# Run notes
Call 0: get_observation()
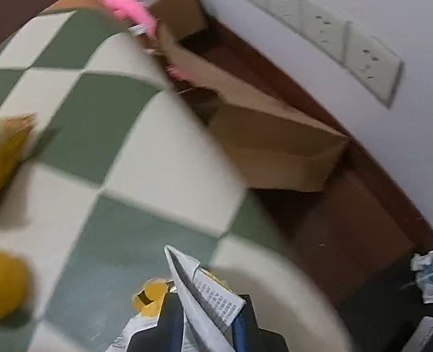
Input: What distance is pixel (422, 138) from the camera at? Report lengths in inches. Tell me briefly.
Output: Approximately 15.5 inches.
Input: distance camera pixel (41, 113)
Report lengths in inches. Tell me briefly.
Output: It's about 8.9 inches away.
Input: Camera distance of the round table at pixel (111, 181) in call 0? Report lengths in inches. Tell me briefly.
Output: I'd estimate 7.2 inches.
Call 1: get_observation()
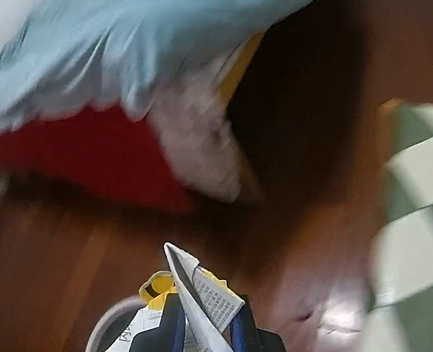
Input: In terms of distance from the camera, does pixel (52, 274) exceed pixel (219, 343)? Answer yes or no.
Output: yes
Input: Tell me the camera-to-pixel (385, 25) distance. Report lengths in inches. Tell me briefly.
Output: I'd say 49.1 inches.
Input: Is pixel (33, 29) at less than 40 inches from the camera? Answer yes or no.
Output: no
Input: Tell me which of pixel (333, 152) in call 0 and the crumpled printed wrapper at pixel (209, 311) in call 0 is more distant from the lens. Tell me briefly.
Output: Pixel (333, 152) in call 0 is deeper.
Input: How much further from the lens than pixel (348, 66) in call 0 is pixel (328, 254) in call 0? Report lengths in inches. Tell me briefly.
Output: I'd say 4.0 inches.
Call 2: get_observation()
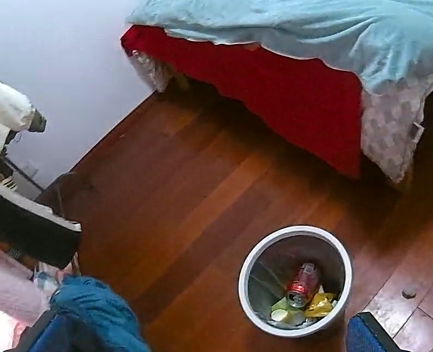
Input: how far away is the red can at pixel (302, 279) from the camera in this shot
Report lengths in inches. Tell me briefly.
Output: Roughly 29.6 inches.
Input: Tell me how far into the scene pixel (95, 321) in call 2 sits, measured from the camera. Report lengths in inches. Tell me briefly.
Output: Estimated at 34.9 inches.
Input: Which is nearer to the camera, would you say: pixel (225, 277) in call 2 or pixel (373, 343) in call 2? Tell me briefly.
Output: Pixel (373, 343) in call 2.
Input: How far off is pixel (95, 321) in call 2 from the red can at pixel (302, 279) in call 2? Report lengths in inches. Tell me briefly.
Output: Somewhere around 24.1 inches.
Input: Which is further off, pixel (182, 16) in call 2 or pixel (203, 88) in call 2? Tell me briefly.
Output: Probably pixel (203, 88) in call 2.
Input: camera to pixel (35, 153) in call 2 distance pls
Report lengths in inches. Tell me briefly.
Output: About 66.8 inches.
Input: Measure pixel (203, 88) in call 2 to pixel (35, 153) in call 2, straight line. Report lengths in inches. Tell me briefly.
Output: Around 39.8 inches.
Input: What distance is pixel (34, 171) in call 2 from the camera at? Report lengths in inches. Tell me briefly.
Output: I'd say 68.1 inches.
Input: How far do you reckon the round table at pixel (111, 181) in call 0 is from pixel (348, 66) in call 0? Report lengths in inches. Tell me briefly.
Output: Around 15.9 inches, point to point.
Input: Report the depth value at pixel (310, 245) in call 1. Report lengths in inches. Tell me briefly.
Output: It's about 31.2 inches away.
